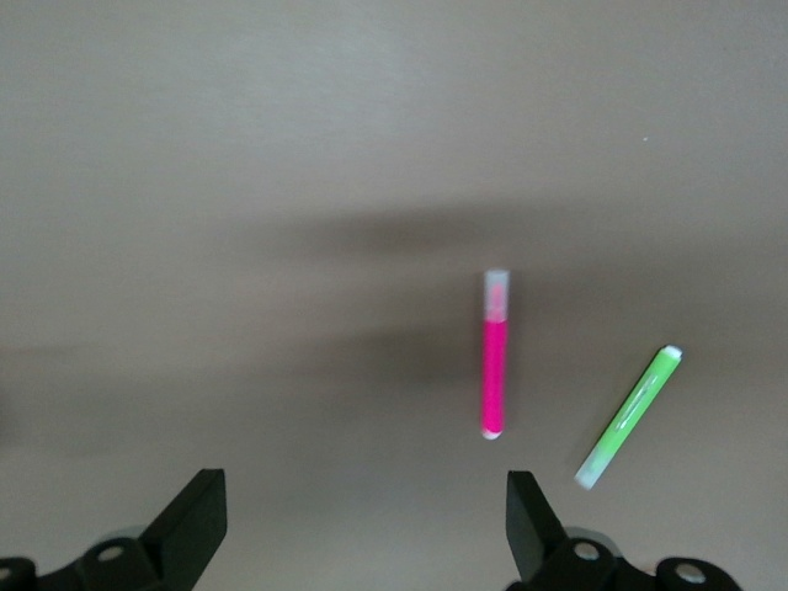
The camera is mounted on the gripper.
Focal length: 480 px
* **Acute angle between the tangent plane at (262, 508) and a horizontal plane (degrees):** 0
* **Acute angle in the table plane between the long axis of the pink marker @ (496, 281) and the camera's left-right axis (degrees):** 88
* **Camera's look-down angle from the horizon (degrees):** 73
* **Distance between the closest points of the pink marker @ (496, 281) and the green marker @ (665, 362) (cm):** 7
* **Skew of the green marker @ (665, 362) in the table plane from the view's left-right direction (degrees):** 65
